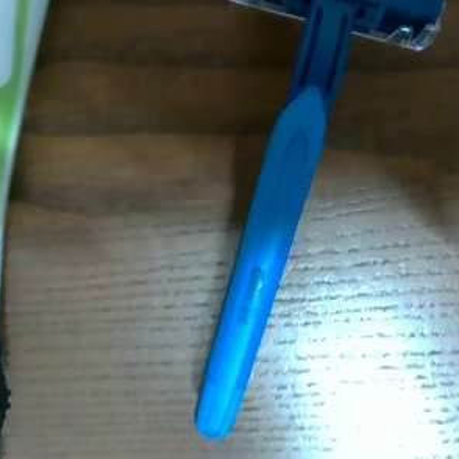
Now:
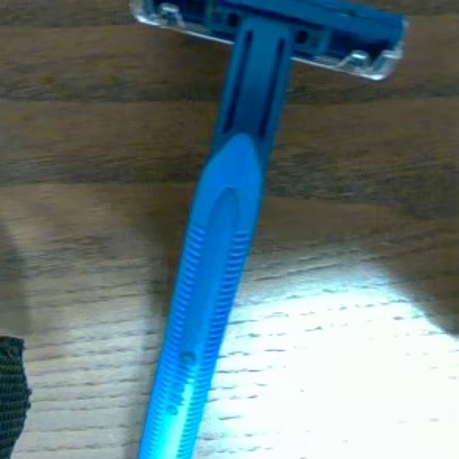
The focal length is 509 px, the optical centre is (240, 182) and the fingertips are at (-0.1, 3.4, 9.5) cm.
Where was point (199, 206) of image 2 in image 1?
[274, 144]
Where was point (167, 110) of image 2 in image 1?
[245, 74]
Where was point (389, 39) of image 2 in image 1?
[431, 15]
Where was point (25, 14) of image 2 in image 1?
out of view
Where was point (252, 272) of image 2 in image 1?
[309, 213]
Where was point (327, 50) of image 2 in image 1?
[379, 25]
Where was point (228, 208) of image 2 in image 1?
[299, 146]
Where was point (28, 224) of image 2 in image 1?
[127, 168]
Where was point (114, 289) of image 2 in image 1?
[193, 225]
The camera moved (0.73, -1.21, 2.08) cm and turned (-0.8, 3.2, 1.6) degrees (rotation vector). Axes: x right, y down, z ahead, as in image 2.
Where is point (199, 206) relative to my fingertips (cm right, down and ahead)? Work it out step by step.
Same point in image 1: (274, 144)
Lens distortion: small
Without the rotation = (274, 144) rotated by (0.8, -3.2, -1.6) degrees = (244, 136)
Shift in y = 136 - 206 = -70 px
Pixels from centre = 136 - 182 = -46 px
Depth = (focal length * move down - pixels from centre * move ahead) / shift = (509 * (-1.21) - (-46) * 2.08) / (-70) = (-615.89 - (-95.68)) / (-70) = -520.21 / (-70) = 7.4 cm
Right of the camera = (x - centre x) * depth / focal length = (199 - 240) * 7.4 / 509 = -0.6 cm
Down from the camera = (y - centre y) * depth / focal length = (206 - 182) * 7.4 / 509 = 0.3 cm
Offset = (right, down, depth) - fingertips = (-0.6, 0.3, 7.4) - (-0.1, 3.4, 9.5) = (-0.5, -3.1, -2.1) cm
If I closed now, would that point be between the fingertips? no
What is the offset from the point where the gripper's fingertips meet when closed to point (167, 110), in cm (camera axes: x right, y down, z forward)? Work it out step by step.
Same point in image 1: (245, 74)
Lens distortion: small
Without the rotation = (245, 74) rotated by (0.8, -3.2, -1.6) degrees = (213, 67)
Shift in x = 213 - 167 = 46 px
Pixels from centre = 213 - 240 = -27 px
Depth = (focal length * move right - pixels from centre * move ahead) / shift = (509 * 0.73 - (-27) * 2.08) / 46 = (371.57 - (-56.16)) / 46 = 427.73 / 46 = 9.3 cm
Right of the camera = (x - centre x) * depth / focal length = (167 - 240) * 9.3 / 509 = -1.3 cm
Down from the camera = (y - centre y) * depth / focal length = (110 - 182) * 9.3 / 509 = -1.3 cm
Offset = (right, down, depth) - fingertips = (-1.3, -1.3, 9.3) - (-0.1, 3.4, 9.5) = (-1.2, -4.7, -0.2) cm
If I closed now, would that point be between the fingertips? no
